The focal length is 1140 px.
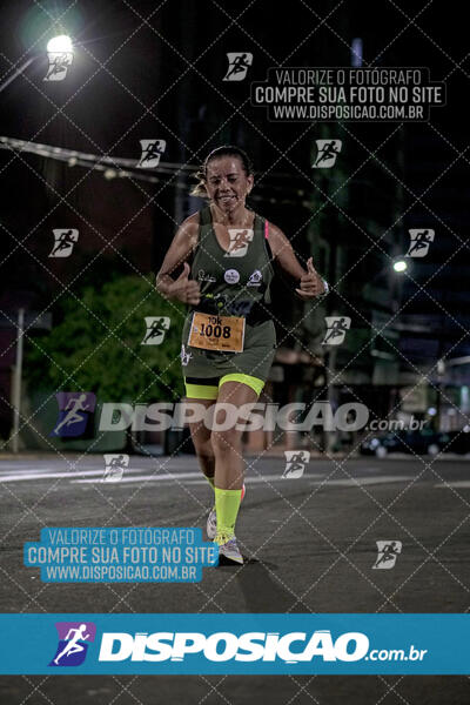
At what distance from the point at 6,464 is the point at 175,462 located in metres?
5.50

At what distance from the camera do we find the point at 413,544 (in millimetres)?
8141

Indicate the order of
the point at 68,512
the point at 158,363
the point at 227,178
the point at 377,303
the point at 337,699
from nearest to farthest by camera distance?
the point at 337,699, the point at 227,178, the point at 68,512, the point at 158,363, the point at 377,303

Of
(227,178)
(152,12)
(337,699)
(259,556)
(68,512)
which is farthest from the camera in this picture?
(152,12)

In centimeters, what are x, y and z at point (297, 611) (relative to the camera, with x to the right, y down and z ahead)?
(29, 118, 518)

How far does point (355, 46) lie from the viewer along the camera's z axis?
7125 cm

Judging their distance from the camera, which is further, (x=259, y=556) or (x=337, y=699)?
(x=259, y=556)

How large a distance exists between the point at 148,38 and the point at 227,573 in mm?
42830

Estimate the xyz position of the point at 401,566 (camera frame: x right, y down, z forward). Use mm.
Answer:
(996, 1285, 6824)

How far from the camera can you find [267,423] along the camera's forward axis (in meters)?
56.3

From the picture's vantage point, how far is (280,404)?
5981 centimetres

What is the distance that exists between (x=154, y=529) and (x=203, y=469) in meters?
1.74

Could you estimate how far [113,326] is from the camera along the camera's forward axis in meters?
34.3

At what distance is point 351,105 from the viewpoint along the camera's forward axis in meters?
10.7

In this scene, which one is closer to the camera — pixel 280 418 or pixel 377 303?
pixel 280 418

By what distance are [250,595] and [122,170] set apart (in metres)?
39.4

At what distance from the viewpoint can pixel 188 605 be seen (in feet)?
17.1

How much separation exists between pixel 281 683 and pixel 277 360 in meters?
50.2

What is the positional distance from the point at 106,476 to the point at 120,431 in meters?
24.0

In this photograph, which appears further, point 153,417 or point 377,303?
point 377,303

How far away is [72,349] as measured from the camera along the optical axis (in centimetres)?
3547

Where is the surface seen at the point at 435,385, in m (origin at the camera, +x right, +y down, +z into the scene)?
(13.54, 2.26, 77.00)

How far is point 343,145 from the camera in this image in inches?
2825
